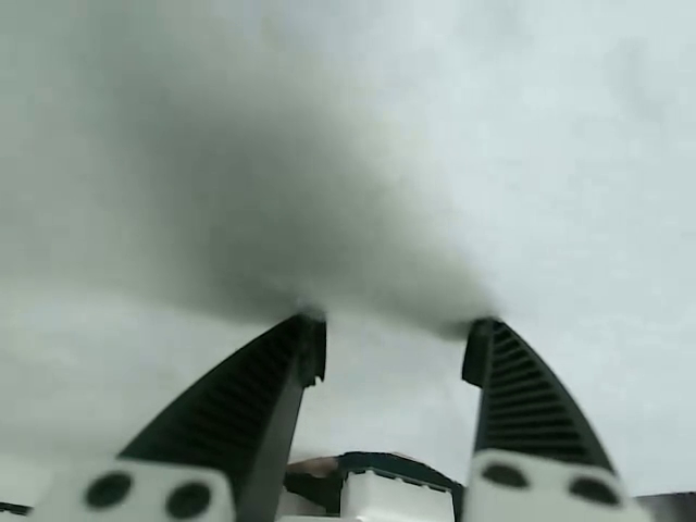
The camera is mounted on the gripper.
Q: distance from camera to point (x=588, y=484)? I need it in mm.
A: 73 mm.
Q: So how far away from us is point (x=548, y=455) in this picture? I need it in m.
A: 0.081 m.
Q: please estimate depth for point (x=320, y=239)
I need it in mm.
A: 112 mm.
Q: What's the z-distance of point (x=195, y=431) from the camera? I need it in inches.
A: 3.4 in.
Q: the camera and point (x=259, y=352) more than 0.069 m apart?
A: Yes.
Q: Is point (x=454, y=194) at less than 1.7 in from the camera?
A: No.
